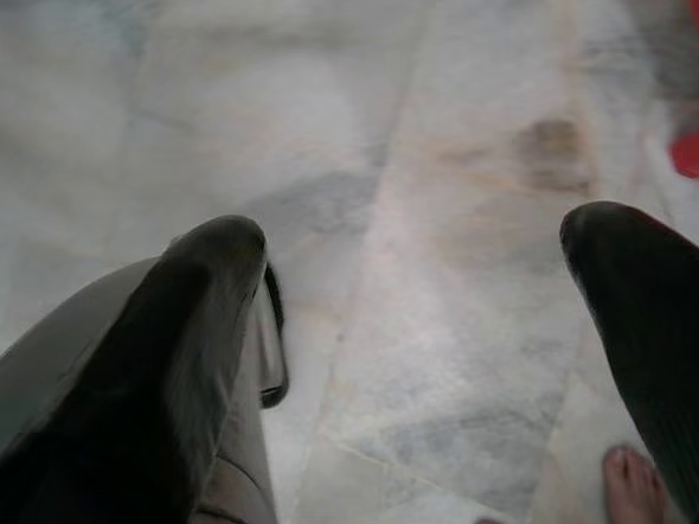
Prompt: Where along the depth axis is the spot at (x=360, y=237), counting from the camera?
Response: The spot at (x=360, y=237) sits about 59.6 cm away.

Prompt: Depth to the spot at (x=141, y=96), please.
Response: It's about 57.2 cm away.

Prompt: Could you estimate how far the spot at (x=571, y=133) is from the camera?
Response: About 58.2 cm from the camera.

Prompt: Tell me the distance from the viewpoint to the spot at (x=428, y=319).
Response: 60.8 cm, roughly.

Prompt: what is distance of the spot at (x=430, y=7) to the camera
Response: I'd say 56.3 cm.

